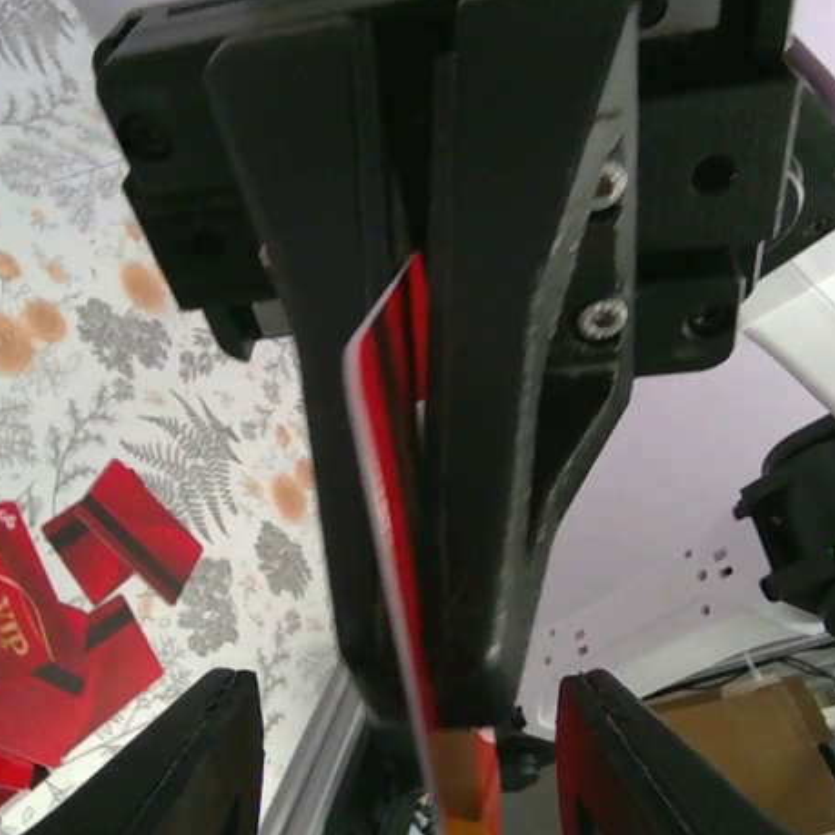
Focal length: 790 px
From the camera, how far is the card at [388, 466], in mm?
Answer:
67 mm.
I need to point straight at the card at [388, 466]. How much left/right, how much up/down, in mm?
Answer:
2 mm to the left, 40 mm up.
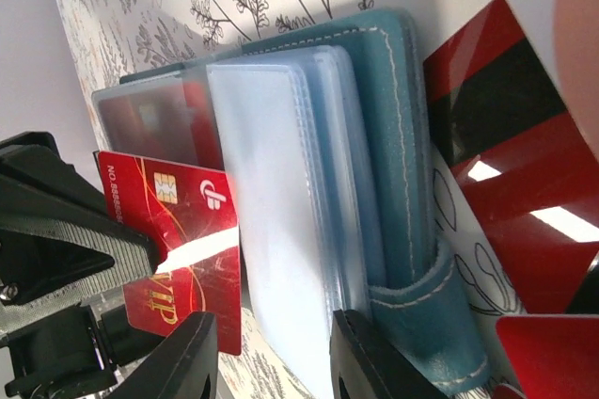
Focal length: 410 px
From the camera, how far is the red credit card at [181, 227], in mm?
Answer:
145 mm.
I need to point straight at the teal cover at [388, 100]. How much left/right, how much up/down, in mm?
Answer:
17 mm to the right, 56 mm up.
